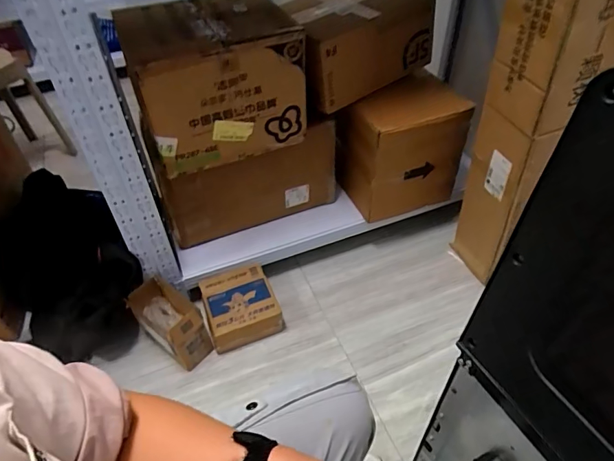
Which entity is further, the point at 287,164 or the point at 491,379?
the point at 287,164

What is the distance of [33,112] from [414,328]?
7.520 feet

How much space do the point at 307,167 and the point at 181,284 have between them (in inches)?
20.76

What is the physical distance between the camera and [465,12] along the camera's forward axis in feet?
5.02

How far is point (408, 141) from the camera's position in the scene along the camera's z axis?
1272 mm

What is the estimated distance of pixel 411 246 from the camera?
5.194 feet

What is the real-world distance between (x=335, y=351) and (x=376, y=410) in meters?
0.20

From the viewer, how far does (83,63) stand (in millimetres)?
849

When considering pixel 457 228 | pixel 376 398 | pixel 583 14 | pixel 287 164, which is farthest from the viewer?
pixel 457 228

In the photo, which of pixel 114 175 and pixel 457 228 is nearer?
pixel 114 175

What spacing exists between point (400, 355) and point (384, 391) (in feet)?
0.42

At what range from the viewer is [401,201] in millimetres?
1434

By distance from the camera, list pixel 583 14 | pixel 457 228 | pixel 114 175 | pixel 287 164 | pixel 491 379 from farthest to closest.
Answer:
pixel 457 228, pixel 287 164, pixel 114 175, pixel 583 14, pixel 491 379

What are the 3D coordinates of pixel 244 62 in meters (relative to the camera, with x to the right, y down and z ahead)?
(-0.144, -0.388, 1.024)

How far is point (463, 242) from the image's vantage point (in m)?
1.55

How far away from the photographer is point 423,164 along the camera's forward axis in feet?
4.41

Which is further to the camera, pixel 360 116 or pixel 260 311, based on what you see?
pixel 360 116

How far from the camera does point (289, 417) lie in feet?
1.88

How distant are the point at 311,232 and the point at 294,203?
113mm

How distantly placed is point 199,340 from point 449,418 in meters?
0.78

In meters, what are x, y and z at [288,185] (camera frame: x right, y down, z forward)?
(-0.059, -0.144, 1.416)

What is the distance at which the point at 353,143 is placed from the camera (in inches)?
61.06

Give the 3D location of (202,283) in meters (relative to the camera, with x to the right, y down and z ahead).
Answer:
(-0.318, 0.162, 1.350)
